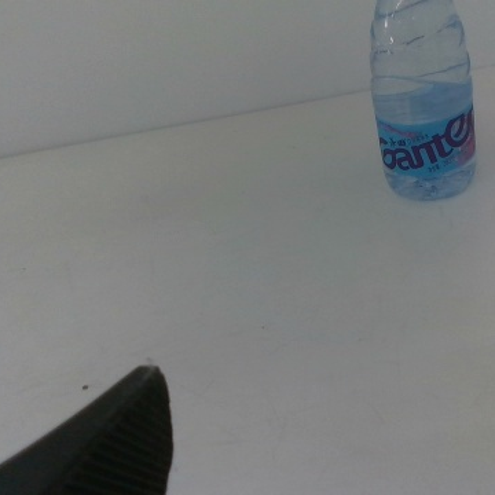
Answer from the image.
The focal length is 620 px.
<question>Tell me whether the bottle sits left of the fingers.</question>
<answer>nope</answer>
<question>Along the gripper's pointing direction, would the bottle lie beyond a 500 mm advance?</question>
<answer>nope</answer>
